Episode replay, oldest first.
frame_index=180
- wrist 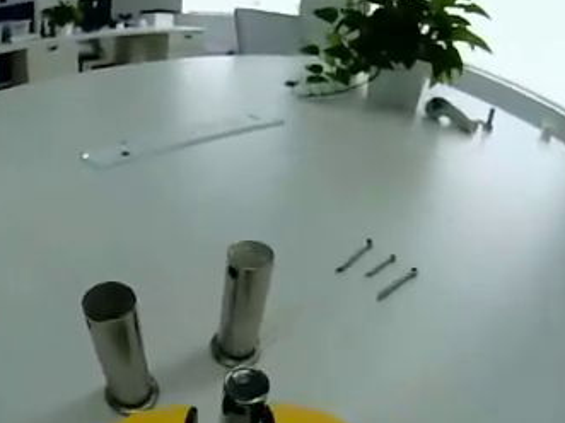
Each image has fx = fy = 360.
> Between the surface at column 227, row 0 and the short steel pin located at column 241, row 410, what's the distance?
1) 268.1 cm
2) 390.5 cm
2)
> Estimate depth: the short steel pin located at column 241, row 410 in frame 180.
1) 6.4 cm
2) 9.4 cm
2)
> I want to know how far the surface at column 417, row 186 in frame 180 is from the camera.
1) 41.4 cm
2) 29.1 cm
1)
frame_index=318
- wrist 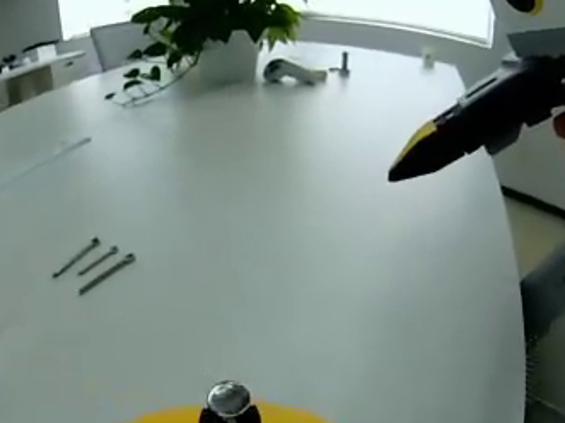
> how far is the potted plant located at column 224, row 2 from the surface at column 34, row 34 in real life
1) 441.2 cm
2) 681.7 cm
1)
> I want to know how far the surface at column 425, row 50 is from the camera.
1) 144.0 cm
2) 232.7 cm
1)
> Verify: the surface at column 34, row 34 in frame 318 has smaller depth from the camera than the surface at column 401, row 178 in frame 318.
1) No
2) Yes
1)
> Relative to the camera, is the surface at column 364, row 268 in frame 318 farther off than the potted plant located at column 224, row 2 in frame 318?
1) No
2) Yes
1)
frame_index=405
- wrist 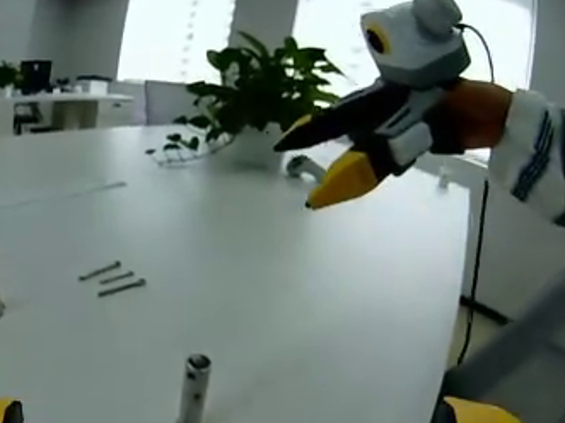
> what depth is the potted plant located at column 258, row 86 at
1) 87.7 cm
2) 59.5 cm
1)
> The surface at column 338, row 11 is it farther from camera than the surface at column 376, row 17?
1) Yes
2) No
1)
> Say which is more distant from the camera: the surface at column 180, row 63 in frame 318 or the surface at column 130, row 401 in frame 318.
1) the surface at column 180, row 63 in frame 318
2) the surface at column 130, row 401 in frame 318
1)
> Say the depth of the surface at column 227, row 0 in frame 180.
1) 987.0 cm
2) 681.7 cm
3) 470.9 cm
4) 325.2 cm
4)
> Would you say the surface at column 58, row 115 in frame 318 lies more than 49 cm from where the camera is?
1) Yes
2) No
1)
